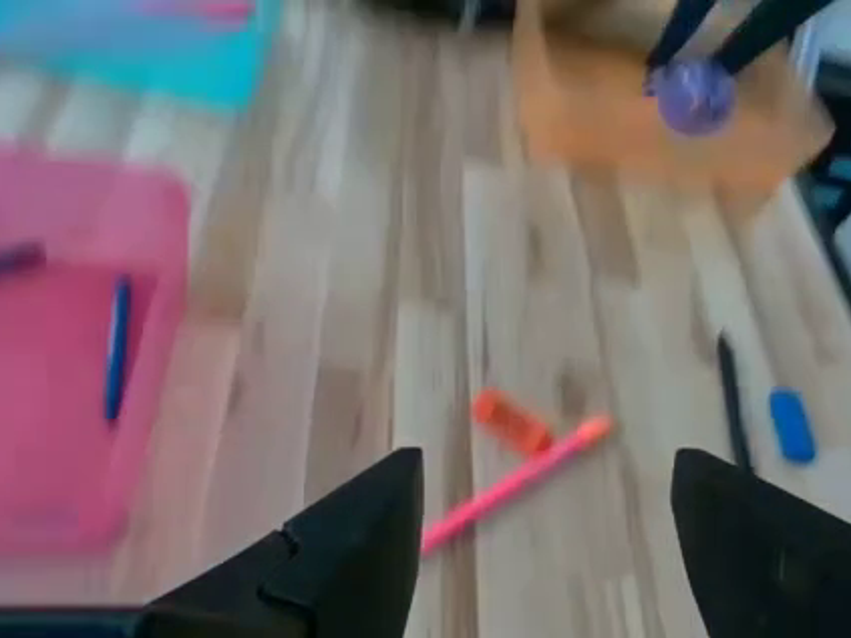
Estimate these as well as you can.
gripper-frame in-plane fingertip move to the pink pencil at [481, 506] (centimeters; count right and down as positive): [-2.1, 13.2]
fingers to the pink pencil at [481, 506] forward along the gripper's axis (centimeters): 20.5
